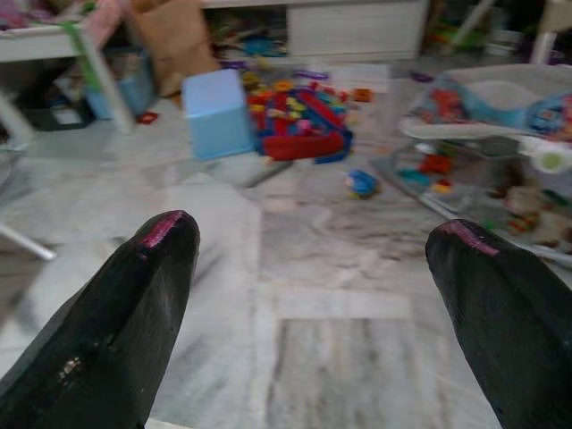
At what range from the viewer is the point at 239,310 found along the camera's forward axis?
0.881m

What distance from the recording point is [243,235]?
1030 mm

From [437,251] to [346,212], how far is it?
95.7cm

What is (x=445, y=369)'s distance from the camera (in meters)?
0.749

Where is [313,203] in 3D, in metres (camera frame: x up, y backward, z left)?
(0.023, -1.081, -0.081)

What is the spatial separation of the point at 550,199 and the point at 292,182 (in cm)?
70.7

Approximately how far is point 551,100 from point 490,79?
170 mm

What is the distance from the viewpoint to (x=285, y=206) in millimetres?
1085

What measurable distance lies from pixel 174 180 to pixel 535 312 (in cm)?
123.7

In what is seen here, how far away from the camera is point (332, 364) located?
2.577ft

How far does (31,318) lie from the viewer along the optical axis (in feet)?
2.971

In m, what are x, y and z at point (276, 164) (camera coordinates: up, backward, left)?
(0.155, -1.214, 0.031)

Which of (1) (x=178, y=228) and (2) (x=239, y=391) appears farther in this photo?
(2) (x=239, y=391)

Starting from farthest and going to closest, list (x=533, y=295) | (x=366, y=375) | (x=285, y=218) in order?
(x=285, y=218) → (x=366, y=375) → (x=533, y=295)

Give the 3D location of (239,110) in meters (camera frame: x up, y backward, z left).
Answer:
(0.324, -1.163, 0.151)

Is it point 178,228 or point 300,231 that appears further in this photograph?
point 300,231

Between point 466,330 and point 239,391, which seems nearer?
point 466,330

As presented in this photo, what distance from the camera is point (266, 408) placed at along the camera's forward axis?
0.743 m

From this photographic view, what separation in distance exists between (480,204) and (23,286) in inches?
50.02

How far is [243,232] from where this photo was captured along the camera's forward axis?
1035 mm

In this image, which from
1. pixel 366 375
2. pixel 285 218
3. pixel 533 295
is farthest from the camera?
pixel 285 218

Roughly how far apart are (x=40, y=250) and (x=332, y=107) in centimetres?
105.8

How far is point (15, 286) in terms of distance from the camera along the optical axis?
3.200 ft
